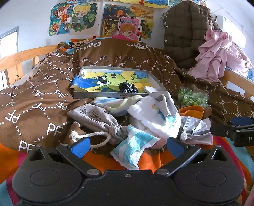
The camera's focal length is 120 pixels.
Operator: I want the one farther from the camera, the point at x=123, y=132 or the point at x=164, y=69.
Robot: the point at x=164, y=69
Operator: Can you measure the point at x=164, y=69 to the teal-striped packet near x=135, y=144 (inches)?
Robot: approx. 24.2in
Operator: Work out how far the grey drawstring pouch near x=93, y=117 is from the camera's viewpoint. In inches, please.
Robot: approx. 10.4in
